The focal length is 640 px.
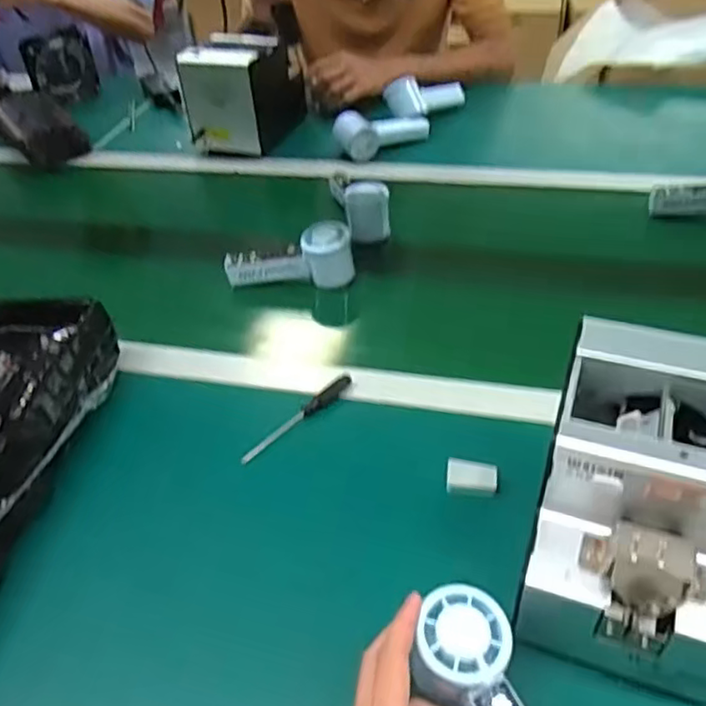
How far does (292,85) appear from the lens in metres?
1.076

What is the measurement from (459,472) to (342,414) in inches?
5.51

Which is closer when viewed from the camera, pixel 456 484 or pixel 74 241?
pixel 456 484

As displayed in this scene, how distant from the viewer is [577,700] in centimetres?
41.8

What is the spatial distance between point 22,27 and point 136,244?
23.42 inches

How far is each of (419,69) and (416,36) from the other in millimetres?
133

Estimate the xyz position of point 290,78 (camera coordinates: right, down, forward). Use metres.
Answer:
(-0.107, -0.474, 1.096)

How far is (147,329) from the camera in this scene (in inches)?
47.45

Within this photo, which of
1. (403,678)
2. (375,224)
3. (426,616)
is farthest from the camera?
(375,224)

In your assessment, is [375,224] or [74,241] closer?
[375,224]

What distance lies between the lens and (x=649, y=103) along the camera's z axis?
3.689 ft

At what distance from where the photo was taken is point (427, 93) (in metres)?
1.094

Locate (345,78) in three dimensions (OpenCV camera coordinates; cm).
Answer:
(-1.4, -49.4, 114.2)

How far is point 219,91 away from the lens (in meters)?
0.982

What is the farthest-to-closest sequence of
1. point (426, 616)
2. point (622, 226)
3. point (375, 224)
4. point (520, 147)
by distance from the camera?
point (520, 147) → point (622, 226) → point (375, 224) → point (426, 616)

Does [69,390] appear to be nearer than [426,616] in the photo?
No

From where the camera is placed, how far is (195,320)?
4.599 ft

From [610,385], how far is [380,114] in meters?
0.816

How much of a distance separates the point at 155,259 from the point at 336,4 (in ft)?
2.943

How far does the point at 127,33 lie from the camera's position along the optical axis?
148.1 centimetres

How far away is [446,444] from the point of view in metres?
0.619

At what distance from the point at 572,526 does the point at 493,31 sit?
1094mm

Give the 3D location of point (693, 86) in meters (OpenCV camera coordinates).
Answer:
(0.603, -0.471, 1.125)
